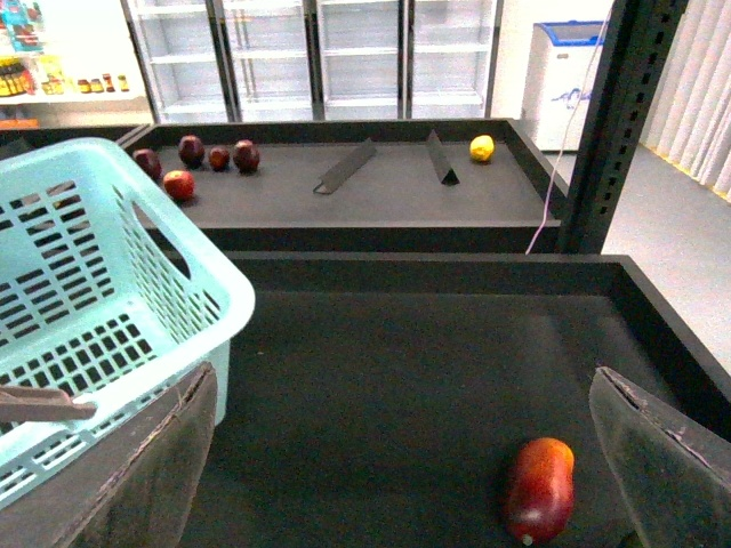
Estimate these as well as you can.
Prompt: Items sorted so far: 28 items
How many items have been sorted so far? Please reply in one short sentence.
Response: So far, 28 items have been sorted.

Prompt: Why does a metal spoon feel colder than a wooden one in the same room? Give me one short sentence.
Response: Metal conducts heat away from your hand faster than wood does.

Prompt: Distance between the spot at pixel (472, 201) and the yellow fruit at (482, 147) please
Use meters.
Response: About 0.285 m, straight-line.

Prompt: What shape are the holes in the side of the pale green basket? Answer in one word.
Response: Rectangular

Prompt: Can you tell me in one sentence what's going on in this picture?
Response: A pale green plastic basket and a reddish fruit sit in a dark display bin, with more fruit in a bin behind it and mostly empty glass-door coolers at the back.

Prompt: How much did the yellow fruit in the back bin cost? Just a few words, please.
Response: Can't tell from the photo.

